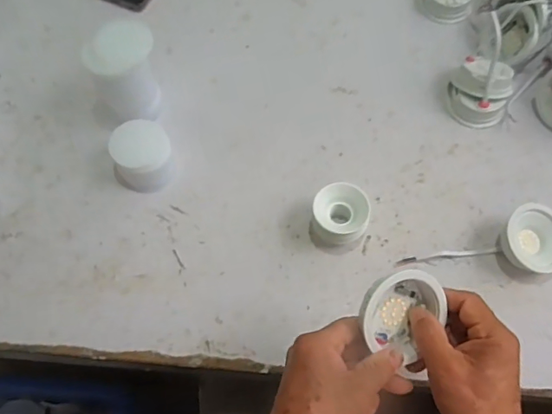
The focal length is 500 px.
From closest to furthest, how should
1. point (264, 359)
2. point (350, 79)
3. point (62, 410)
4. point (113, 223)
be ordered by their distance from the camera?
1. point (264, 359)
2. point (113, 223)
3. point (350, 79)
4. point (62, 410)

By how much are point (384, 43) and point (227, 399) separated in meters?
0.499

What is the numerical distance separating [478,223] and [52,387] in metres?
0.676

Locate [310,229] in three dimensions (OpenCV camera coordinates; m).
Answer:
(0.038, 0.027, 0.539)

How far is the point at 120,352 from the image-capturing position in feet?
1.592

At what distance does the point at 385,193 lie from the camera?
55.8cm

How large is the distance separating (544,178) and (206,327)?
410mm

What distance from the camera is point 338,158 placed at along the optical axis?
57.9 cm

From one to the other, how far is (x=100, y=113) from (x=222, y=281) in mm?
263

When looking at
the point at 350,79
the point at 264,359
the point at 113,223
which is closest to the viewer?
the point at 264,359

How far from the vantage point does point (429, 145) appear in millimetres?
581

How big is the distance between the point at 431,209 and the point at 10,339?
1.485 ft

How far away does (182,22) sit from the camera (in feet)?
2.229

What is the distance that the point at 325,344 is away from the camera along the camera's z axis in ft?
1.134

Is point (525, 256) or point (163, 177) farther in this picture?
point (163, 177)

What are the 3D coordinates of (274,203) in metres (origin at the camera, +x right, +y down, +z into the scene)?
(0.000, -0.001, 0.556)

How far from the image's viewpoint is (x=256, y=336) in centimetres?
48.7

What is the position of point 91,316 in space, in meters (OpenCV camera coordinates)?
(-0.184, 0.112, 0.509)

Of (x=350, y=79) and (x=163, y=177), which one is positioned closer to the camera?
(x=163, y=177)

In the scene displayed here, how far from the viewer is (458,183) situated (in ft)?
1.838

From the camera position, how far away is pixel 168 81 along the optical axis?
64.0 centimetres

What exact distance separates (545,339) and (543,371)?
0.106 feet

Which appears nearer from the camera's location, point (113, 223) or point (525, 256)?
point (525, 256)
